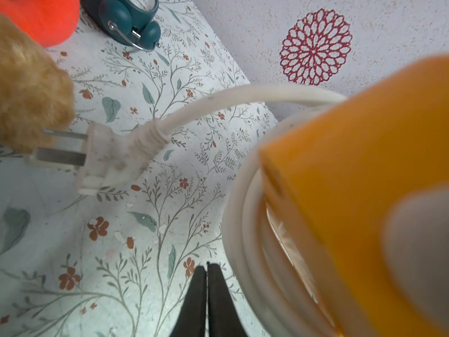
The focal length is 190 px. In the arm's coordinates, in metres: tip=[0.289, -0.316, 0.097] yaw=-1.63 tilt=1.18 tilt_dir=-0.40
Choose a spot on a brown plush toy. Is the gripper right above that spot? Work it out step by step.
Brown plush toy: pixel (7, 87)
Spot straight below the gripper: (139, 284)
Offset right in the picture ≈ -0.116 m
Offset up in the picture ≈ 0.084 m
Picture right, in the arm's axes = (cos(yaw), sin(yaw)) = (cos(-1.63), sin(-1.63)) = (-0.059, -0.998)
Picture up, in the arm's axes = (-sin(yaw), cos(yaw)) = (0.998, -0.059)
Move = offset right · picture right + offset up · picture up = -0.116 · (-0.059, -0.998) + 0.084 · (0.998, -0.059) = (0.091, 0.111) m
Goal = tip + move = (0.289, -0.316) + (0.091, 0.111) = (0.380, -0.205) m
Length of the move = √(0.091² + 0.111²) = 0.144 m
Lined up (within 0.02 m)? 0.144 ≥ 0.02, so no
